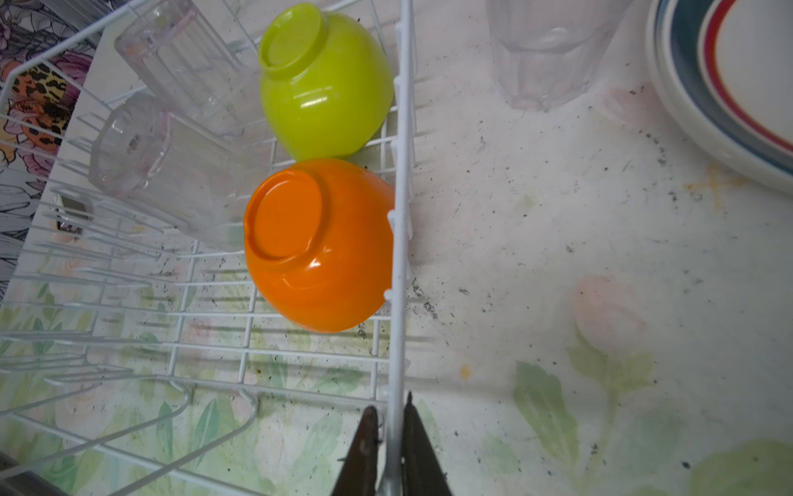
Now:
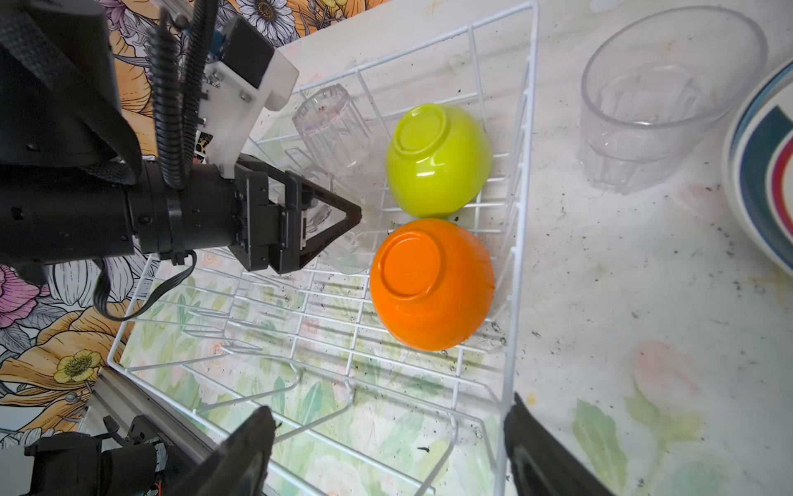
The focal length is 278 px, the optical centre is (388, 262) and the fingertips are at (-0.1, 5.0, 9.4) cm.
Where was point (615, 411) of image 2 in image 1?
[558, 367]
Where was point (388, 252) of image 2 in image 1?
[258, 205]
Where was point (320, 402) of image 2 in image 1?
[216, 425]
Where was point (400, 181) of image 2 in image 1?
[277, 115]
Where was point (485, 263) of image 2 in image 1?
[387, 204]
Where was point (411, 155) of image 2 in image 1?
[281, 71]
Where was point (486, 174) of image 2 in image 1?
[388, 101]
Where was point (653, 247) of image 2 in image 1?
[582, 167]
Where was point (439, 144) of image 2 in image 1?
[316, 52]
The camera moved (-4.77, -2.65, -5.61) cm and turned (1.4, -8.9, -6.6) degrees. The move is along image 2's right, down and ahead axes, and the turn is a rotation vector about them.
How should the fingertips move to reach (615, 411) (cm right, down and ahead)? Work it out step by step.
Same point in image 1: (558, 367)
Lens distortion: small
Without the rotation = (558, 367) rotated by (-1.4, 8.9, 6.6) degrees = (610, 412)
Shift in x = 610 - 615 = -5 px, too small to triangulate
Depth by eye ≈ 20.1 cm
Right of the camera ≈ 16.5 cm
Down from the camera ≈ 10.1 cm
From the fingertips = (right, down, depth) - fingertips = (16.5, 10.1, 20.1) - (-0.1, 5.0, 9.4) = (16.6, 5.1, 10.7) cm
Would closing now pinch that exact spot? no
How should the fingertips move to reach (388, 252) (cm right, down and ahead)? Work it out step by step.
Same point in image 1: (258, 205)
Lens distortion: small
Without the rotation = (258, 205) rotated by (-1.4, 8.9, 6.6) degrees = (314, 204)
Shift in x = 314 - 388 = -74 px
Pixels from centre = 314 - 388 = -74 px
Depth = (focal length × move right - pixels from centre × move ahead) / shift = (278 × (-4.77) - (-74) × (-5.61)) / (-74) = (-1326.06 - 415.14) / (-74) = -1741.2 / (-74) = 23.5 cm
Right of the camera = (x - centre x) × depth / focal length = (388 - 388) × 23.5 / 278 = 0.0 cm
Down from the camera = (y - centre y) × depth / focal length = (252 - 262) × 23.5 / 278 = -0.8 cm
From the fingertips = (right, down, depth) - fingertips = (0.0, -0.8, 23.5) - (-0.1, 5.0, 9.4) = (0.1, -5.8, 14.1) cm
Would closing now pinch that exact spot? no
